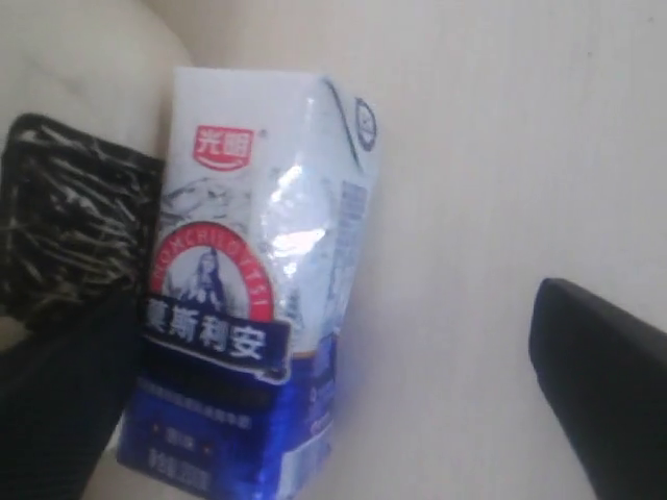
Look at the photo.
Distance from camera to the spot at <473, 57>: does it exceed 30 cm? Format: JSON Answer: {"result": false}
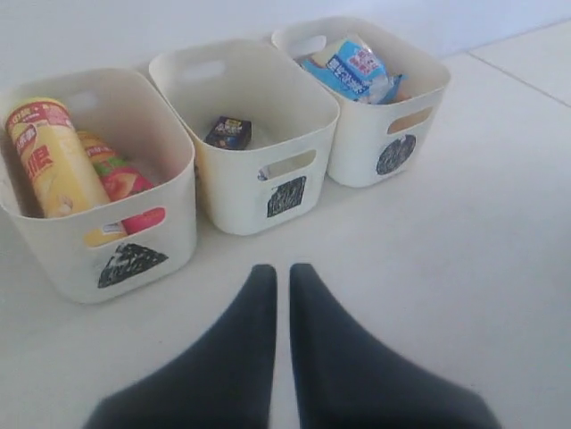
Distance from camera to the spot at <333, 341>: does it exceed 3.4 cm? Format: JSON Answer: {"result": true}
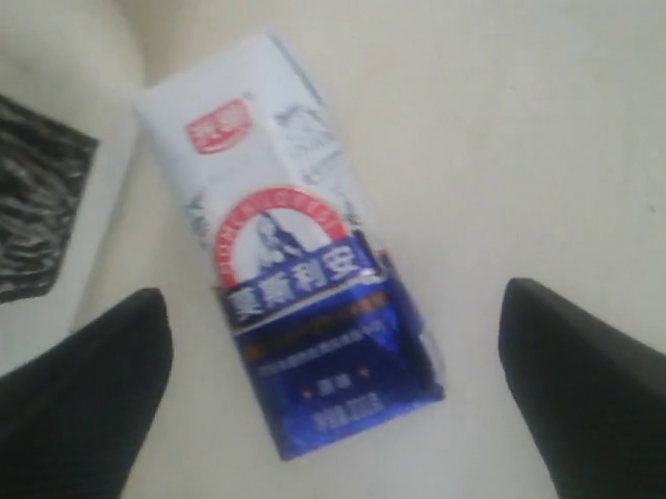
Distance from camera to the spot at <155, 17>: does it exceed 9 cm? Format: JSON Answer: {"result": true}
